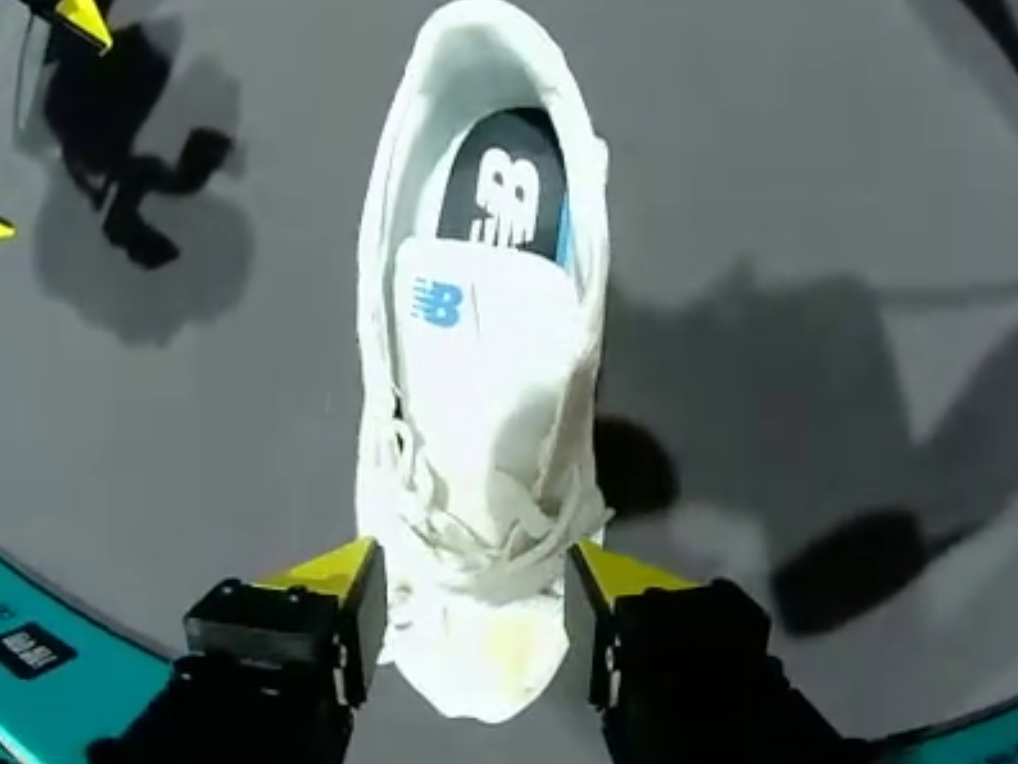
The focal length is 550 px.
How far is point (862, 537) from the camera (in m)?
0.230
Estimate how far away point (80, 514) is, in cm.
28.4
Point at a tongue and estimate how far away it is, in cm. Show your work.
Pixel: (465, 362)
Edge pixels: (489, 247), (489, 537)
Size in the image = 537 - 247 = 290 px
Real size ≈ 9.9 cm
Depth = focal length * real size / size in the image = 550 * 9.9 / 290 = 18.8 cm
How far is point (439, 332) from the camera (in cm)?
18.1
